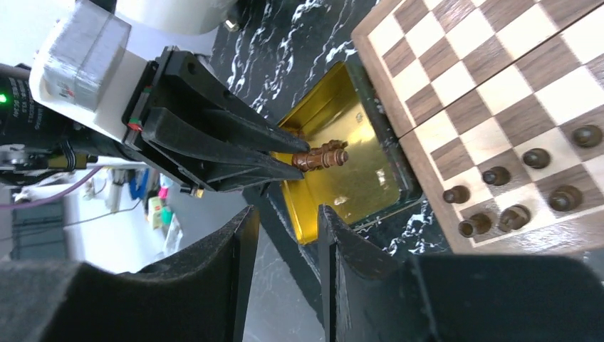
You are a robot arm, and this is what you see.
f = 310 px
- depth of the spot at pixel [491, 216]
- The camera is separated from the spot at pixel [491, 216] by 10.0 inches.
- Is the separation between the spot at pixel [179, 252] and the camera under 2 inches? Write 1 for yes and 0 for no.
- 0
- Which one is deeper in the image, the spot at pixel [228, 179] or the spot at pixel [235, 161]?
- Of the spot at pixel [235, 161] and the spot at pixel [228, 179], the camera is farther from the spot at pixel [228, 179].
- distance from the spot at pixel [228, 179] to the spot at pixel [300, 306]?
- Going straight from the spot at pixel [228, 179] to the spot at pixel [300, 306] covers 12.1 inches.
